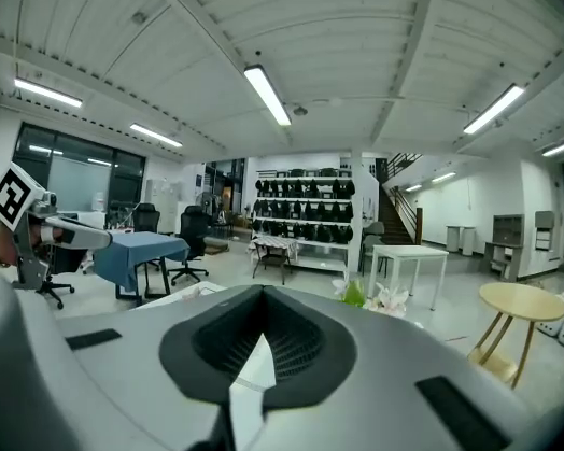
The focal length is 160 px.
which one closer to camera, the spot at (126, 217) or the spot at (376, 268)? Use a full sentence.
For the spot at (126, 217) versus the spot at (376, 268), closer to the camera is the spot at (376, 268).
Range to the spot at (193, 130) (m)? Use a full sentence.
Judging by eye, the spot at (193, 130) is 2.98 m from the camera.
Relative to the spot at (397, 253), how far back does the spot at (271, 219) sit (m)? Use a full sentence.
From the viewpoint, the spot at (271, 219) is farther than the spot at (397, 253) by approximately 1.69 m.
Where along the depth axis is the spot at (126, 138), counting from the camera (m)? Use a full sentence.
The spot at (126, 138) has a depth from the camera of 2.78 m.
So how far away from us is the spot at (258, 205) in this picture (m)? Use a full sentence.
Measured from the camera, the spot at (258, 205) is 3.42 m away.
